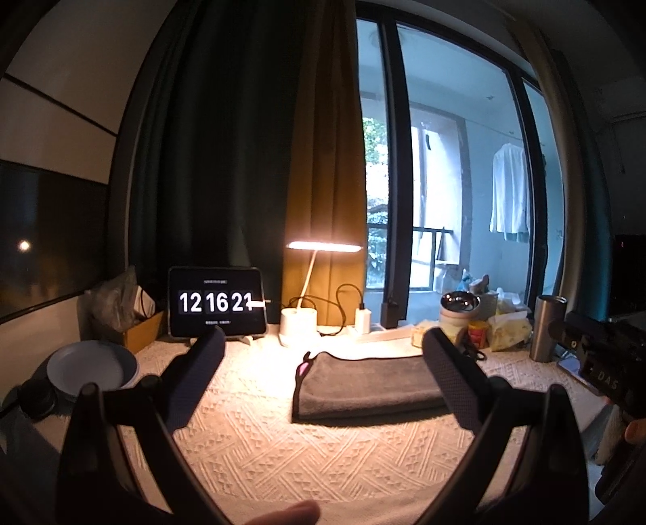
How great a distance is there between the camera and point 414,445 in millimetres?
246

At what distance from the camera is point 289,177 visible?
0.642 meters

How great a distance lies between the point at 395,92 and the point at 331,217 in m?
0.582

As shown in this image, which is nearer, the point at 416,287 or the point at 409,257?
the point at 409,257

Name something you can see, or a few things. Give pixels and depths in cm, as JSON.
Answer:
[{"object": "grey towel", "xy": [370, 384], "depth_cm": 39.8}]

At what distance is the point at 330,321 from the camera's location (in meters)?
0.692

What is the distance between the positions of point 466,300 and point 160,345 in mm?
813

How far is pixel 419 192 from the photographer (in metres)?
2.655

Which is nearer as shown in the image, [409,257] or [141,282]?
[141,282]

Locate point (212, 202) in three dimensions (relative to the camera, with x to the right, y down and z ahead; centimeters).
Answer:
(-28.8, -15.4, 59.9)

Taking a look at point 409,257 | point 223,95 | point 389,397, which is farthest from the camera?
point 409,257

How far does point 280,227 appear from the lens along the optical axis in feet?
2.194

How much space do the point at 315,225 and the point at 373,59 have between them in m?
0.812

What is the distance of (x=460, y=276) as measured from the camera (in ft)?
7.379

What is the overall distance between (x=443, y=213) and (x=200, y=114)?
98.61 inches

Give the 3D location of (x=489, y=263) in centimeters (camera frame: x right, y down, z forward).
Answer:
(177.6, 1.9, 217.6)

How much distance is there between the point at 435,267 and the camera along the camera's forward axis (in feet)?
7.806

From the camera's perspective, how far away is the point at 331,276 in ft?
2.207
